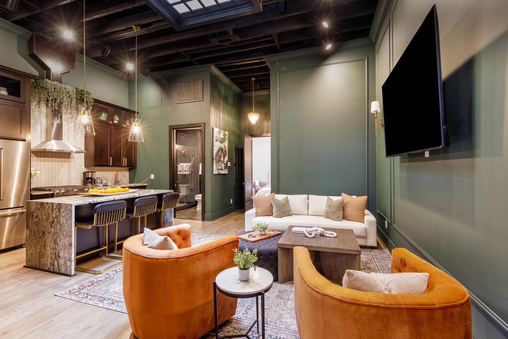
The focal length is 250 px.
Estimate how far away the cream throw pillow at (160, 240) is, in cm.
180.5
